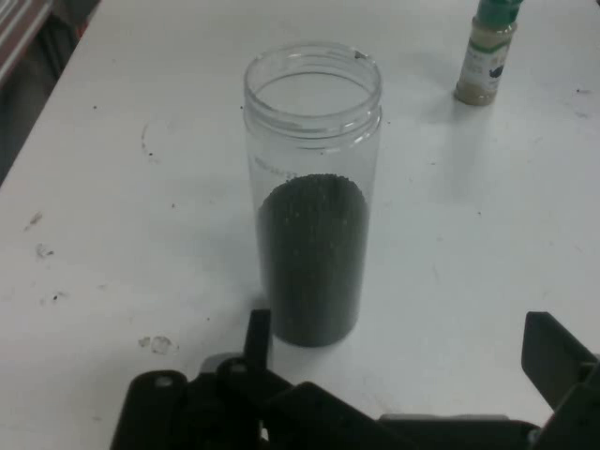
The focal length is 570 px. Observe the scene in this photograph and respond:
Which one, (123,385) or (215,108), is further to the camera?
(215,108)

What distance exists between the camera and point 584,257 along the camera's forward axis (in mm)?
410

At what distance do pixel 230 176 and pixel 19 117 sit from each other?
59.7 centimetres

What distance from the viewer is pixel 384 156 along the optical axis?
19.36 inches

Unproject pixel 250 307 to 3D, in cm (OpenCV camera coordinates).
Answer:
(-3.3, 5.6, 38.3)

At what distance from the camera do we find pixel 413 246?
419 mm

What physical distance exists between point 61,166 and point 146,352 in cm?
20.9

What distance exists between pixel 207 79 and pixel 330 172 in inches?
14.28

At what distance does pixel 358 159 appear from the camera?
0.258 m

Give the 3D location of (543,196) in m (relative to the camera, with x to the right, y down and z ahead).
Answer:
(0.193, -0.023, 0.454)

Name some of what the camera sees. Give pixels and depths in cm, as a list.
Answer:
- green-capped bottle [489, 50]: 49.9 cm

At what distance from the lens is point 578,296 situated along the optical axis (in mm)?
386

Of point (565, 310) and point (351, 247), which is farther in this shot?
point (565, 310)

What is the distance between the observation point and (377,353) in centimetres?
35.7

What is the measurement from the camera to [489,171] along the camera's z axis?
475mm

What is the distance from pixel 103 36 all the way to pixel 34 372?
0.420 m

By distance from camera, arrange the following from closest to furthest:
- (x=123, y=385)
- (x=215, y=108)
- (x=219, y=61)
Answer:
(x=123, y=385) < (x=215, y=108) < (x=219, y=61)

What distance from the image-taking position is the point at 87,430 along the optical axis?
325 millimetres
